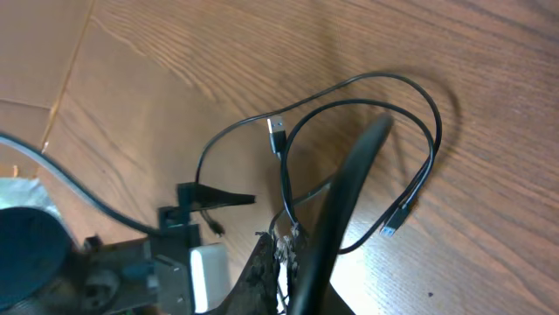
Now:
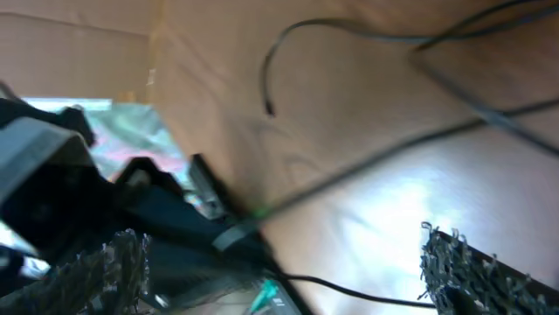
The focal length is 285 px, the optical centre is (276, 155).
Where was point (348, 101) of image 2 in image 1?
[246, 188]
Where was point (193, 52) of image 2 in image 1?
[99, 130]
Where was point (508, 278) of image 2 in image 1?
on the gripper
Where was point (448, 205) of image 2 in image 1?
hidden
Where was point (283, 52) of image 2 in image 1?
[190, 140]
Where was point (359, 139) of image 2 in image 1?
[256, 222]
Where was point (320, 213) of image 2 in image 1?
hidden
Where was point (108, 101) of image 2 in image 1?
out of view
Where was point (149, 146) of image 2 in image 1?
hidden
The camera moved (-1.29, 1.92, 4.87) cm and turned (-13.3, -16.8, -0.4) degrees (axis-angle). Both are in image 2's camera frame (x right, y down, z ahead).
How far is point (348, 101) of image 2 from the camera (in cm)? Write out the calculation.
In image 1: (246, 188)
Lens distortion: small
With the camera's turn undone = (246, 188) rotated by (13.3, 16.8, 0.4) degrees = (331, 121)
Shift in y = 121 − 101 = 20 px
Pixels from centre = 121 − 155 = -34 px
Depth = (focal length × move down − pixels from centre × move ahead) / shift = (285 × 1.92 − (-34) × 4.87) / 20 = (547.2 − (-165.58)) / 20 = 712.78 / 20 = 35.6 cm
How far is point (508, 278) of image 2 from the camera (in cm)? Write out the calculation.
In image 1: it moves with the camera, so can't triangulate
Estimated depth ≈ 6.3 cm
